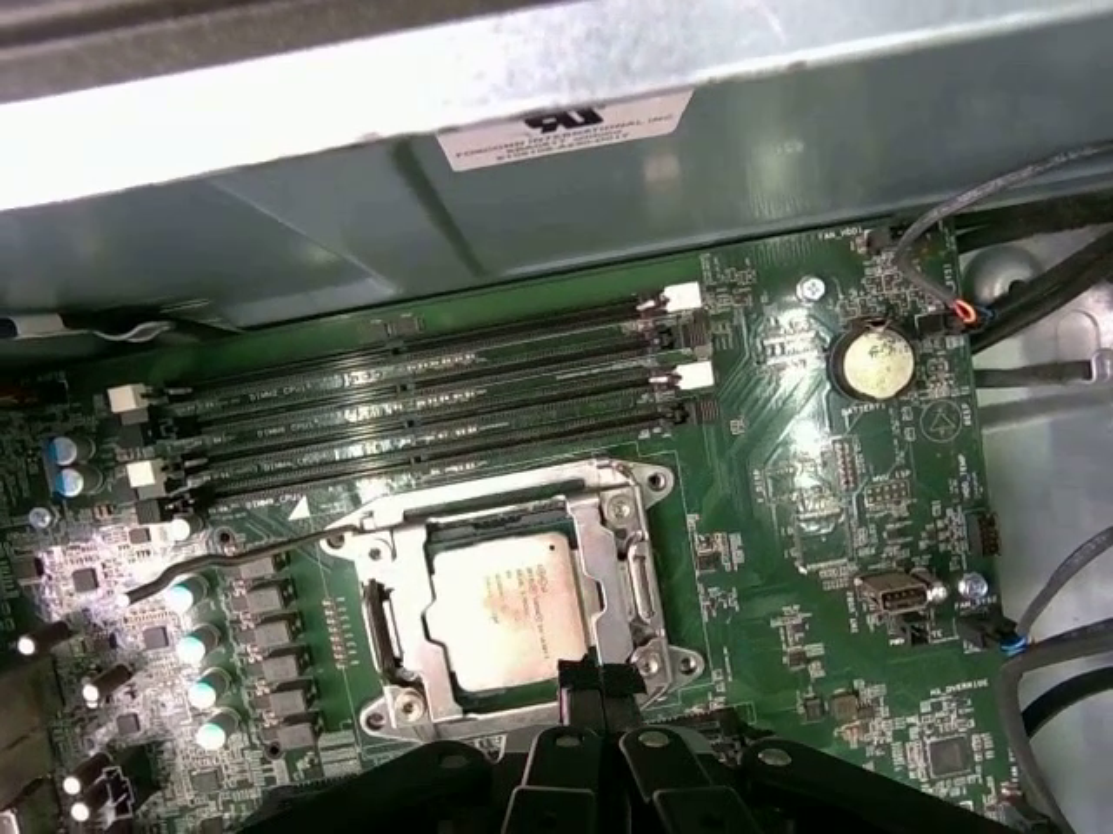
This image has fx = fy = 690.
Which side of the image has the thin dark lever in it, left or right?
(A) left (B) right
A
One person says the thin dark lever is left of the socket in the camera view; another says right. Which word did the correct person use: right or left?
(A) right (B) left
B
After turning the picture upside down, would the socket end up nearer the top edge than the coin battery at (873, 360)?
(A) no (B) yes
B
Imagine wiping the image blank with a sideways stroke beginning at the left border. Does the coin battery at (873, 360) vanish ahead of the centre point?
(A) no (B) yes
A
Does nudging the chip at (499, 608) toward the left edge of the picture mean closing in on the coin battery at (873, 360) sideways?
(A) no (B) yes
A
